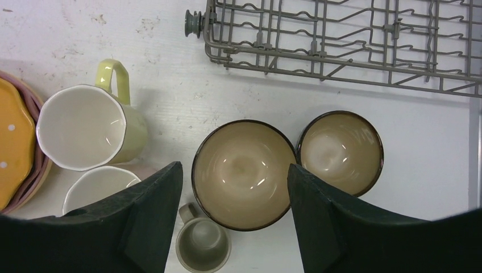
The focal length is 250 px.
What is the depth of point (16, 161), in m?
0.286
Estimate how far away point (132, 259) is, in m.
0.078
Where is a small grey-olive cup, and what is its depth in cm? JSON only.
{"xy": [203, 242], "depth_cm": 34.1}
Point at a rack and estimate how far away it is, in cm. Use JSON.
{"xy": [268, 36], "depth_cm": 36.5}
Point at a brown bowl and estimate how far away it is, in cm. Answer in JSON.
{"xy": [245, 156], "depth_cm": 34.3}
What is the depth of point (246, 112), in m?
0.361
